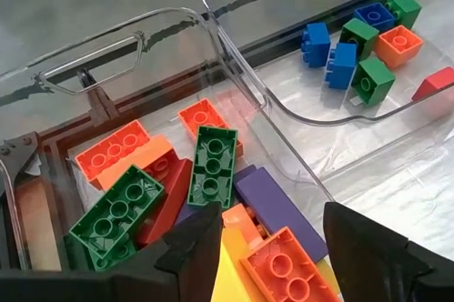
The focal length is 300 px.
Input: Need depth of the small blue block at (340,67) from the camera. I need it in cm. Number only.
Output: 28
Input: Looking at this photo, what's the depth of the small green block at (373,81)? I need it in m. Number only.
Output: 0.27
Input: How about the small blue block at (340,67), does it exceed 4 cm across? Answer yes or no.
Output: No
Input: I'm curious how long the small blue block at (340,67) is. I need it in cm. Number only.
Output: 4
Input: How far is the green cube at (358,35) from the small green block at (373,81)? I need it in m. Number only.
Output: 0.06
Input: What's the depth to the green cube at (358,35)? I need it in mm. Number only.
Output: 300
